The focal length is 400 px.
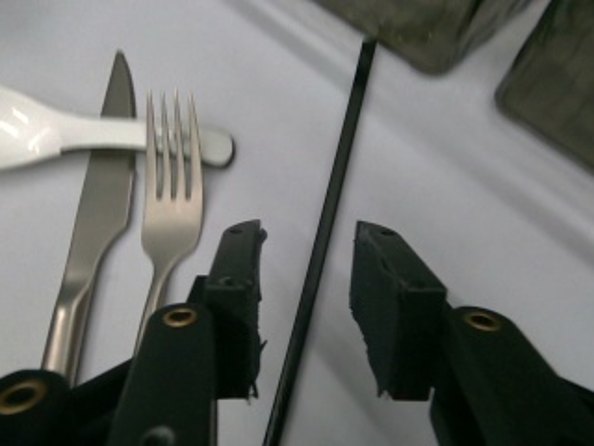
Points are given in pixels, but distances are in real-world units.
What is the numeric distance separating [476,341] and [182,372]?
0.044 meters

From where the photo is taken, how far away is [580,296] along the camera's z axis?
0.138m

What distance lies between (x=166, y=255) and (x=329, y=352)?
67 mm

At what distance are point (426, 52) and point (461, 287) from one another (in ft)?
0.316

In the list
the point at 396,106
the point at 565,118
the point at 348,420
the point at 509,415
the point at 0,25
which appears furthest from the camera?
the point at 0,25

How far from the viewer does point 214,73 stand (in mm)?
183

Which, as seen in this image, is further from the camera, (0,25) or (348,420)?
(0,25)

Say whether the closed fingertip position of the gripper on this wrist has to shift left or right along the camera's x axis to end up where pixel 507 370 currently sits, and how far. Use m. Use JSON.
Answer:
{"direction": "right", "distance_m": 0.029}

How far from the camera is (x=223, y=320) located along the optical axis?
0.072 m

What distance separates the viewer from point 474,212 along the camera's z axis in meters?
0.151

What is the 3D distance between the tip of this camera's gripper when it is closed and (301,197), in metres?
0.045

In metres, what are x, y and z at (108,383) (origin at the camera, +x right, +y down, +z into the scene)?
(-0.030, 0.026, 0.063)

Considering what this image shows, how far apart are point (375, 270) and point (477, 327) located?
0.023 metres

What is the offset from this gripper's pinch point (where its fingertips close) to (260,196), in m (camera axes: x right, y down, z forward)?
(-0.015, -0.017, 0.043)

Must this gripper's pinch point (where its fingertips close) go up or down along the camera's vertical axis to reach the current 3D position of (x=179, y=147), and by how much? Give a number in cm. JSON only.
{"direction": "up", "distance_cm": 3.5}

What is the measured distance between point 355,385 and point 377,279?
5.8cm

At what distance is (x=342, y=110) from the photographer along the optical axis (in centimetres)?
17.1

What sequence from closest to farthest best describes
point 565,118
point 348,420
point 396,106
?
1. point 348,420
2. point 565,118
3. point 396,106

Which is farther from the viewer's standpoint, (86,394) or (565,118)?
(565,118)

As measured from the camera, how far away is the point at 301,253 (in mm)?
146

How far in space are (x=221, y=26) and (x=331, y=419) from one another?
0.178m

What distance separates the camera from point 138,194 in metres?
0.157

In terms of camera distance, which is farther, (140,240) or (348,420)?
(140,240)

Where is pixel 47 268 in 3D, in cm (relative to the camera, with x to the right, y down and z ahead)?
(-9.5, 1.7, 14.6)

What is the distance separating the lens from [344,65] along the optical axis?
0.181 meters

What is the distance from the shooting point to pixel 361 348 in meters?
0.132

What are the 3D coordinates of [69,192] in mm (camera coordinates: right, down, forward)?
(-94, -13, 159)
